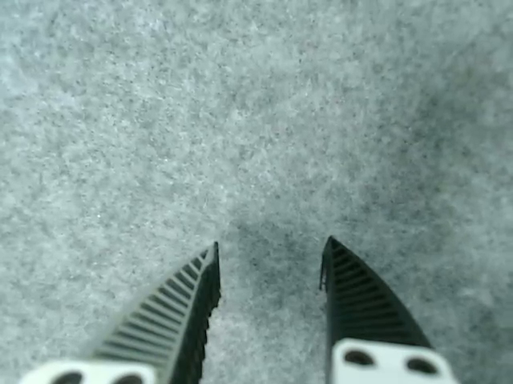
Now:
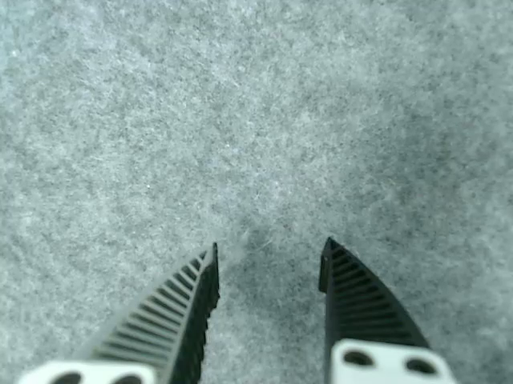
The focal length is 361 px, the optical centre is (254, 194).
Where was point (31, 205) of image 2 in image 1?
out of view
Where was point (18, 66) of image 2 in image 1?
out of view
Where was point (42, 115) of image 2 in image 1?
out of view
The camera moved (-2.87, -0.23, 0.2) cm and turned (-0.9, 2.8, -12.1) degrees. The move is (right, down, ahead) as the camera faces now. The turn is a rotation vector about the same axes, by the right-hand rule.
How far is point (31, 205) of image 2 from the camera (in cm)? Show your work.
Match in image 1: out of view, so can't triangulate
Depth by eye ≈ 14.4 cm
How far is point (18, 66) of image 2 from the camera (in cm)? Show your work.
Match in image 1: out of view, so can't triangulate
Depth by eye ≈ 14.1 cm
